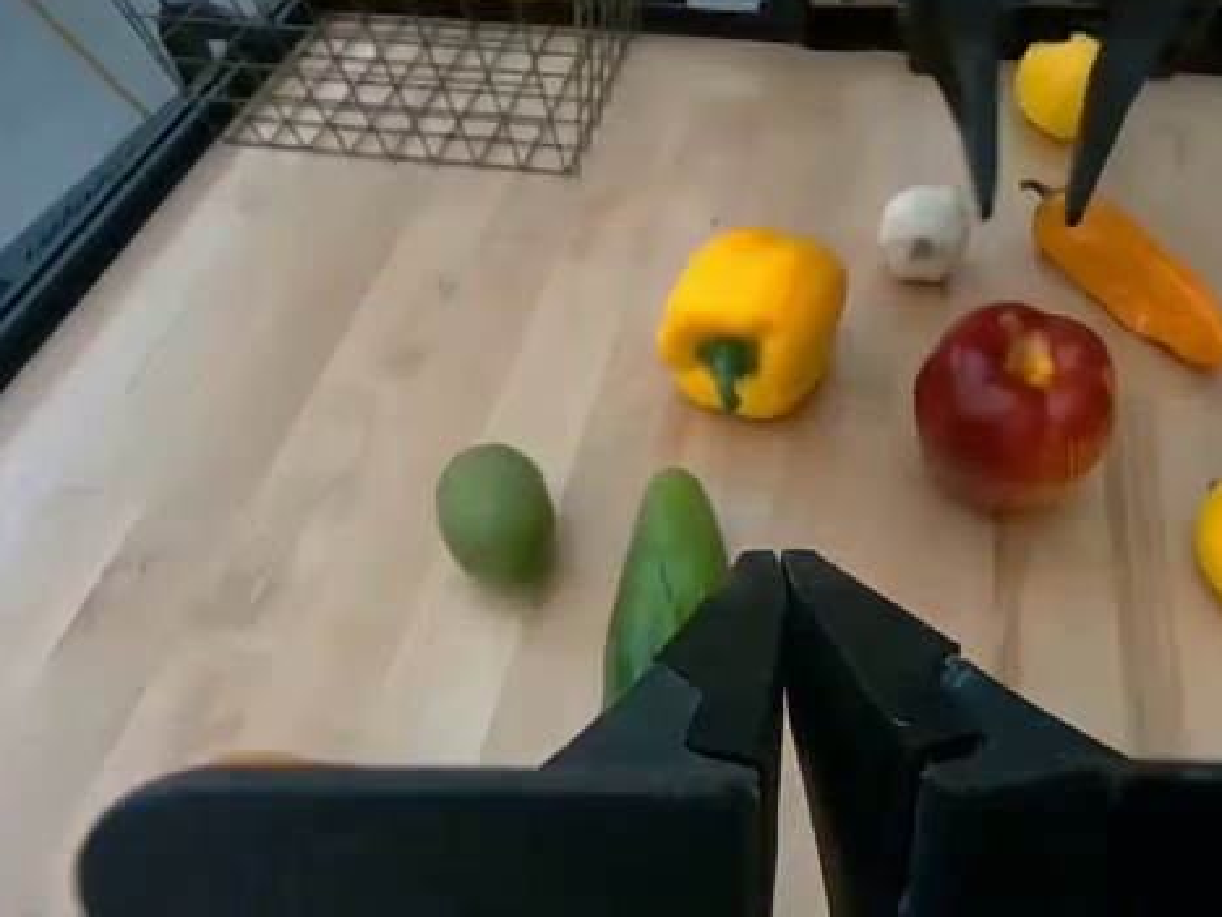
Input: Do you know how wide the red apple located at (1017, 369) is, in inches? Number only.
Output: 2.8
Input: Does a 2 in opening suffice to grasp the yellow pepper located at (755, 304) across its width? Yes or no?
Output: No.
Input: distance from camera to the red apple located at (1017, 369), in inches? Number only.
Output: 12.1
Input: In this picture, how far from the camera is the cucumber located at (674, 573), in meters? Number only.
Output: 0.312
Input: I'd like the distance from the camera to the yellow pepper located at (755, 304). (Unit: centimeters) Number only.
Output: 34.8
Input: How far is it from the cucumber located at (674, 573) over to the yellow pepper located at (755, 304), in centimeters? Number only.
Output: 11.6
